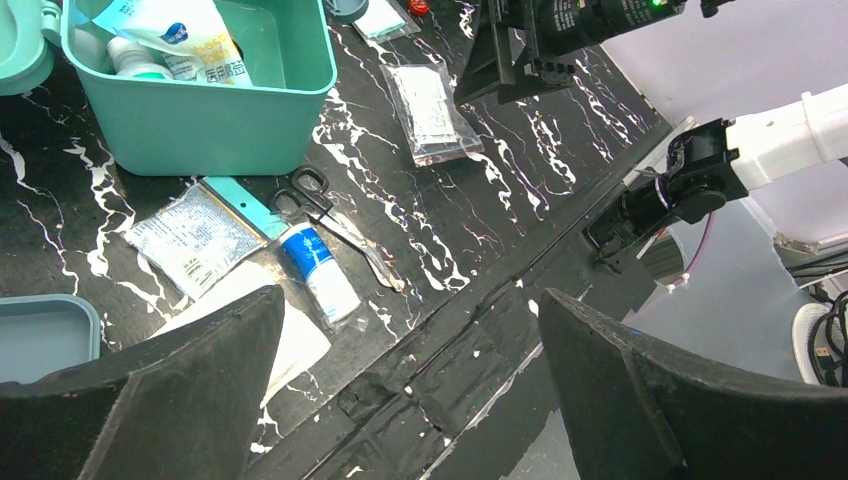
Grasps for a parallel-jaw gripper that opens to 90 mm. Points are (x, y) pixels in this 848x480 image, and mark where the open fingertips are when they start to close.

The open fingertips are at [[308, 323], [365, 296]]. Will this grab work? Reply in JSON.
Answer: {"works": true}

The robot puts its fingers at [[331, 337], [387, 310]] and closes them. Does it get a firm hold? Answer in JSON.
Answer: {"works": false, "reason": "slips"}

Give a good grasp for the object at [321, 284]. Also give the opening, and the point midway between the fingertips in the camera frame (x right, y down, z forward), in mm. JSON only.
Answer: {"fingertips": [[291, 289], [340, 260]], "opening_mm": 50, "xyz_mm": [-85, 26, 368]}

